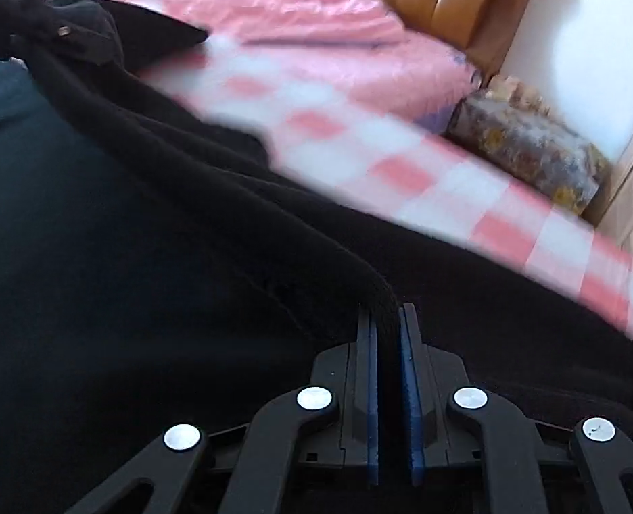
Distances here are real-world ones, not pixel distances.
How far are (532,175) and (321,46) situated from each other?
0.782 meters

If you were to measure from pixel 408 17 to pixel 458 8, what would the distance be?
0.697ft

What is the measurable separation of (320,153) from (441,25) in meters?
1.328

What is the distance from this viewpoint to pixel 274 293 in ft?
0.582

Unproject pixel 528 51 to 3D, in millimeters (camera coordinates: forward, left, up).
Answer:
(1355, -829, 808)

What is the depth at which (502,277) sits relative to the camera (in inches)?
7.41

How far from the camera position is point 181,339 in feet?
0.539

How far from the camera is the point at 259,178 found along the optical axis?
218 mm

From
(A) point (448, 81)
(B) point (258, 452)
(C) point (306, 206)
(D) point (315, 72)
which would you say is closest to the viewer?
(B) point (258, 452)

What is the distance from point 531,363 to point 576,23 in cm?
162.4

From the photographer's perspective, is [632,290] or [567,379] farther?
[632,290]

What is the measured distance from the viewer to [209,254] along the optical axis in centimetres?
19.1

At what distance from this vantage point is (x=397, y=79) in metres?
1.001

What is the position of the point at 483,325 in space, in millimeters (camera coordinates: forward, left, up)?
(176, -74, -32)

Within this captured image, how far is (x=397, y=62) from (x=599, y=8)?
890 millimetres

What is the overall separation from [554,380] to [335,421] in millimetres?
134

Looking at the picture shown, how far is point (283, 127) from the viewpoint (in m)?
0.405

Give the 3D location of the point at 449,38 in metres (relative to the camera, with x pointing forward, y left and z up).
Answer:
(1.363, -0.488, 0.824)

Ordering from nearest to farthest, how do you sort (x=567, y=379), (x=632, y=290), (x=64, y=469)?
(x=64, y=469) → (x=567, y=379) → (x=632, y=290)

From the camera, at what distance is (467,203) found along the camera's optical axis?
36.7cm

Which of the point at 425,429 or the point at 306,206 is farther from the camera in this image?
the point at 306,206

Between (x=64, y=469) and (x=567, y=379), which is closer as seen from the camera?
(x=64, y=469)

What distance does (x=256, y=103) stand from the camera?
0.434 meters
